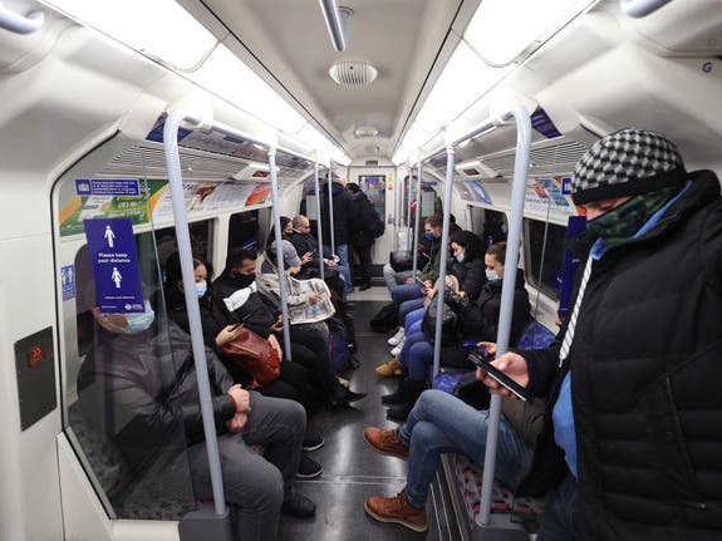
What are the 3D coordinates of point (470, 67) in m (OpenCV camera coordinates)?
(0.66, -1.23, 2.47)

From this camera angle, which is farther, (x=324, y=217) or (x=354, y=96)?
(x=324, y=217)

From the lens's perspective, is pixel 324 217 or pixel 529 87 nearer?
pixel 529 87

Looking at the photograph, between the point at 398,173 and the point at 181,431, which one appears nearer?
the point at 181,431

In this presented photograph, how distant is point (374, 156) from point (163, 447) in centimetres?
878

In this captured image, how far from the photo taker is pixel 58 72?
1.47 m

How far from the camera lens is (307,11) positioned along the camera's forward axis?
2118mm

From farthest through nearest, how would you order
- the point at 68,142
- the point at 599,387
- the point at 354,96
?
1. the point at 354,96
2. the point at 68,142
3. the point at 599,387

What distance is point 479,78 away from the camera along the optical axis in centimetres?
256

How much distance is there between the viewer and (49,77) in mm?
1451

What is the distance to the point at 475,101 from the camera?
9.42 feet

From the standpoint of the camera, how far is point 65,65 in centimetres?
149

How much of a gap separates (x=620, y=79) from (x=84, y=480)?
299 centimetres

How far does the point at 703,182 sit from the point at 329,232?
23.0 feet

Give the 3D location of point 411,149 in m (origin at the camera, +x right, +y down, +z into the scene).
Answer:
(0.82, -1.95, 6.60)

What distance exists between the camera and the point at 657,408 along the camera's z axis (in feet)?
3.39

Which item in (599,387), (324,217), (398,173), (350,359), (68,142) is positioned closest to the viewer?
(599,387)

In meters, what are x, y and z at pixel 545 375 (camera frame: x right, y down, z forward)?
(0.75, 0.43, 1.66)

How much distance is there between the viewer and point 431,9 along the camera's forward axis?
2042 millimetres

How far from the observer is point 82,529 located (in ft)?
6.73

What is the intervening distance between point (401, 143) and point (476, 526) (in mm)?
5859

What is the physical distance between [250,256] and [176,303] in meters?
1.37

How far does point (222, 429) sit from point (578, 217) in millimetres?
2261
